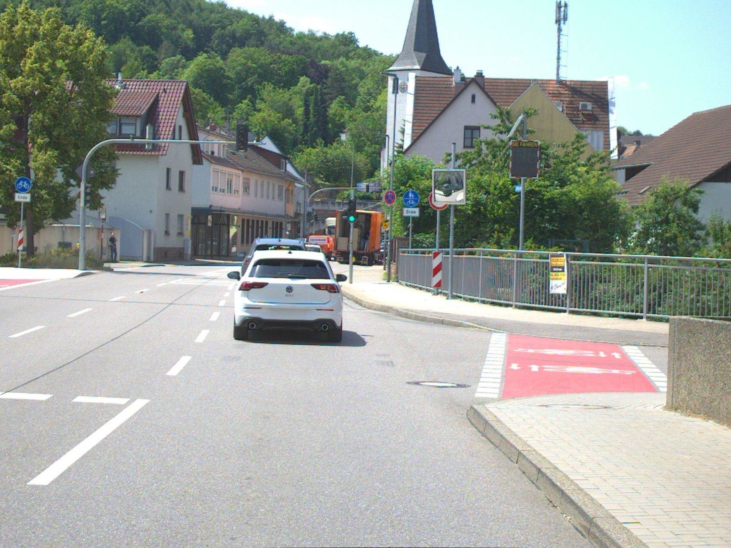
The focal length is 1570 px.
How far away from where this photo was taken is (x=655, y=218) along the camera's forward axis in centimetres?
6333

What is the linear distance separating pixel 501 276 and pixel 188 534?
28827 millimetres

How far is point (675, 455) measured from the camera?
11154 millimetres

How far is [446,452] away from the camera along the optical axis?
12092 millimetres

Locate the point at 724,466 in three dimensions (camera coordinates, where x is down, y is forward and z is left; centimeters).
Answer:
(130, 1062, -244)

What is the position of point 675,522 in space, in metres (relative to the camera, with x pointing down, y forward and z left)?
(1.31, 8.29, -1.65)

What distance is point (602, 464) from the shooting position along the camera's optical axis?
10.7 m

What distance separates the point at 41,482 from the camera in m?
9.83

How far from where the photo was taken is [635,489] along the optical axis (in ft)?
30.8

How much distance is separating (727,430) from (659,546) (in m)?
5.33

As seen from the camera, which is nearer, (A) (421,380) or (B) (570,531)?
(B) (570,531)

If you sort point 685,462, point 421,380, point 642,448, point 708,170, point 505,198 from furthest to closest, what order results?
point 708,170 → point 505,198 → point 421,380 → point 642,448 → point 685,462

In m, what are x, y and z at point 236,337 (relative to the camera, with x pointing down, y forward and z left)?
(1.03, 25.55, 2.10)

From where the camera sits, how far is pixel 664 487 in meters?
9.61

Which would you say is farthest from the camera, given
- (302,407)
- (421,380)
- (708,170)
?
(708,170)

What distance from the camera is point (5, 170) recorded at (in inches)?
2454

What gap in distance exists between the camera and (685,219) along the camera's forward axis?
62.8 metres

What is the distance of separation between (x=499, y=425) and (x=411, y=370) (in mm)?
7140

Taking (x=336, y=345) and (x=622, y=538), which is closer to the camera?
(x=622, y=538)

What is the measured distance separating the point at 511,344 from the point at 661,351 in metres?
2.48

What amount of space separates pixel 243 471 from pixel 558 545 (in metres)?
3.03

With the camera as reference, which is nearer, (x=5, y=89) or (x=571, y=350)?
(x=571, y=350)

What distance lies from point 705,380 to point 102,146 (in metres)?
52.9
